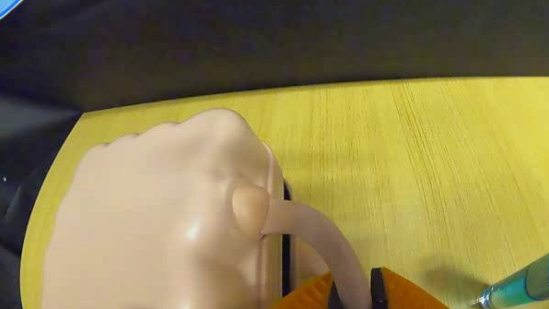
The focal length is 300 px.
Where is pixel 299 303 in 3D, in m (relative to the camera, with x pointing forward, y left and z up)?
(0.105, -0.005, -0.066)

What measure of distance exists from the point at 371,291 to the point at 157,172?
5.11 inches

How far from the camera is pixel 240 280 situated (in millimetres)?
133

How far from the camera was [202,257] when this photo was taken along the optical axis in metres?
0.130

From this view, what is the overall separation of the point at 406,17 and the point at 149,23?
332mm

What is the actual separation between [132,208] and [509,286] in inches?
10.54

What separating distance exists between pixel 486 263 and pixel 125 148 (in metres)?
0.359

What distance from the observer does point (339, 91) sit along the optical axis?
1.559ft

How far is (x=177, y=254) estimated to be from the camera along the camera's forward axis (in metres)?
0.130

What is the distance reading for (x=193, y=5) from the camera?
30.7 cm

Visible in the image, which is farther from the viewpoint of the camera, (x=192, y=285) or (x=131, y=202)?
(x=131, y=202)

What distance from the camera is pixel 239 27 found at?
34.5cm

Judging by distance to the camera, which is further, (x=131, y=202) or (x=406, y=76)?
(x=406, y=76)

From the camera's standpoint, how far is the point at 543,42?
0.293 m

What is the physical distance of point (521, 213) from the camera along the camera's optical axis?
0.265 m

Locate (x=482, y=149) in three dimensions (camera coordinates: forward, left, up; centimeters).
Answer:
(33.9, -28.1, 0.4)

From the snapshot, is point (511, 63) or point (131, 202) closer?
point (131, 202)

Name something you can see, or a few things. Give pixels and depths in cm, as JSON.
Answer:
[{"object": "suitcase", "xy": [157, 260], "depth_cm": 13.0}]
